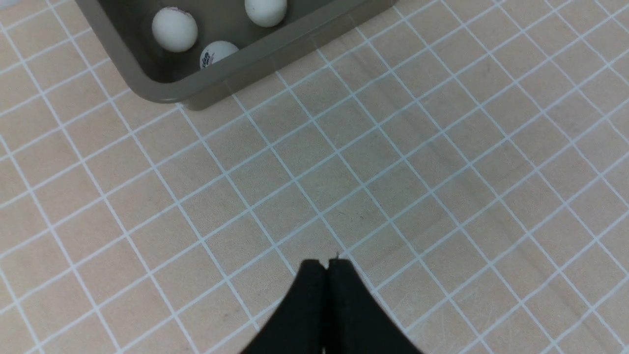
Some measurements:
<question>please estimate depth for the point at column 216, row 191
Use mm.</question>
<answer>388 millimeters</answer>
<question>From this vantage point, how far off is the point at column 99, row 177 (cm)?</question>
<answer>38.6 centimeters</answer>
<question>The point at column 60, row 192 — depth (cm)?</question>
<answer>37.9 centimeters</answer>
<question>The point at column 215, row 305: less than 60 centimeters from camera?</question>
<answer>yep</answer>
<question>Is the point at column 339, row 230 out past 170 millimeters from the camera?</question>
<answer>yep</answer>
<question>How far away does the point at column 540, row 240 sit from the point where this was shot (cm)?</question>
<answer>39.4 centimeters</answer>
